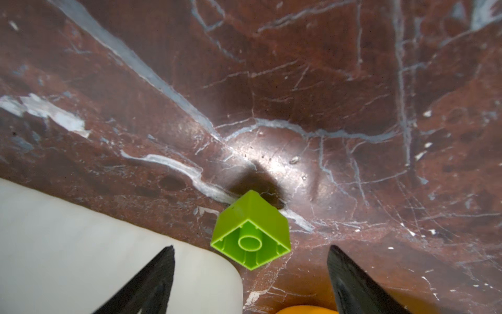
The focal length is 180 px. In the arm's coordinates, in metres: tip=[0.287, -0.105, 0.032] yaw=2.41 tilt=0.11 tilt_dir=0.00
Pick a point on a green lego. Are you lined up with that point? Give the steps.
Green lego: at (251, 229)
Going straight down, the gripper lands at: (249, 248)
Gap right in the image: about 0.000 m
Gap up in the image: about 0.013 m
Image right, in the arm's axes = (cos(yaw), sin(yaw)) = (cos(2.41), sin(2.41)) = (-0.744, 0.668)
Image up, in the arm's axes = (-sin(yaw), cos(yaw)) = (-0.668, -0.744)
Move = gap right * image right + gap up * image up = 0.000 * (-0.744, 0.668) + 0.013 * (-0.668, -0.744) = (-0.009, -0.010) m
New position = tip + move = (0.287, -0.105) + (-0.009, -0.010) = (0.278, -0.115) m
Distance to move = sqrt((-0.009)^2 + (-0.010)^2) = 0.013 m
Lined up (within 0.02 m)? 0.013 < 0.02, so yes
